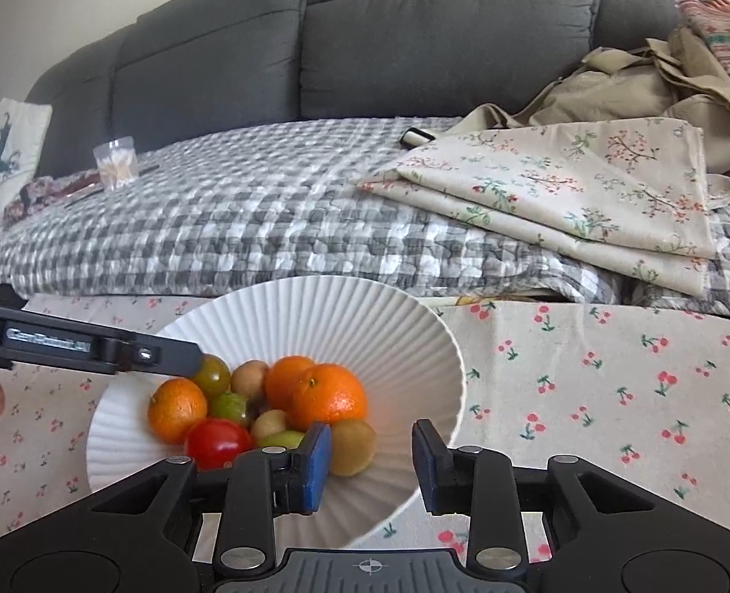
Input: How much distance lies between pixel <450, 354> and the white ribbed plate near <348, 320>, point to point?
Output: 8.2cm
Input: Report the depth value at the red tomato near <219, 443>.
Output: 19.3cm
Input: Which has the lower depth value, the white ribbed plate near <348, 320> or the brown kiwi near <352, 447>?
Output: The brown kiwi
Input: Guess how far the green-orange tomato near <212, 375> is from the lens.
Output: 23.8cm
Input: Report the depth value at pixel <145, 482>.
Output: 7.5cm
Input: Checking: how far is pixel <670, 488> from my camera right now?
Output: 15.8cm
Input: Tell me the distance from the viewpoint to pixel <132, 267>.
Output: 41.6cm
